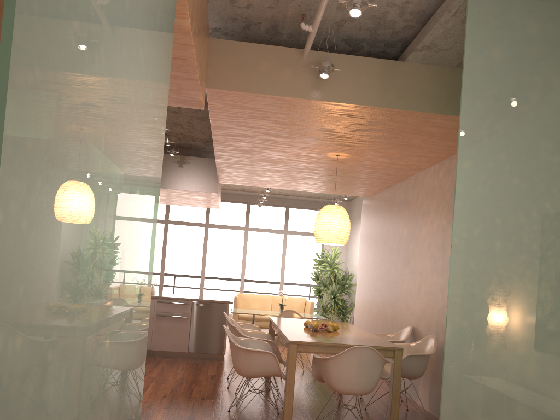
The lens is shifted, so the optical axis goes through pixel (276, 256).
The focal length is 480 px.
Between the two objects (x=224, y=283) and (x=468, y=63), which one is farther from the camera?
(x=224, y=283)

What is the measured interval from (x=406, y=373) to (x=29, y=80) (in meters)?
4.65

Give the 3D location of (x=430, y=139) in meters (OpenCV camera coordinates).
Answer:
(1.49, -1.14, 4.67)

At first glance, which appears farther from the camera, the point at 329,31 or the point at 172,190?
the point at 172,190

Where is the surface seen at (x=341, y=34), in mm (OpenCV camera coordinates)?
(540, -1842, 4001)

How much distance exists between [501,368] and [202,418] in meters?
2.69

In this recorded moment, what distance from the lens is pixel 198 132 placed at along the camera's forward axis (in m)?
7.24

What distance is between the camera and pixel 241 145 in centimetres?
548

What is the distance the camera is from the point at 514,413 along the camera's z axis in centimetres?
287

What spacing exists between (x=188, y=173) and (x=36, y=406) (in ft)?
24.4

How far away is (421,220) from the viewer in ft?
19.4

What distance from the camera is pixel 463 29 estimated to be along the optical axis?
133 inches

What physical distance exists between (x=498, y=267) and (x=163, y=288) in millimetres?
10263

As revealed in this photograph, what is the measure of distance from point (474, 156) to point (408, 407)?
3406mm

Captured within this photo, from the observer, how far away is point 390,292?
683 cm

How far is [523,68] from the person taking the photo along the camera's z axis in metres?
2.93

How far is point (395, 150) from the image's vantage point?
5.18 meters

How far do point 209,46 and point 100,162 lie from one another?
10.2ft

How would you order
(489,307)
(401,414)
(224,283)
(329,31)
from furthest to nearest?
(224,283) → (401,414) → (329,31) → (489,307)

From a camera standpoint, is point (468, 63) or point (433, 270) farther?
point (433, 270)

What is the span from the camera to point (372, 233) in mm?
7937

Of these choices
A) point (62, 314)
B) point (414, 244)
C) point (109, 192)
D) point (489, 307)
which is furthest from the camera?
point (414, 244)

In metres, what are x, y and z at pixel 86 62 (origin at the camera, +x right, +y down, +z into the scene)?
(-0.36, -0.37, 0.91)
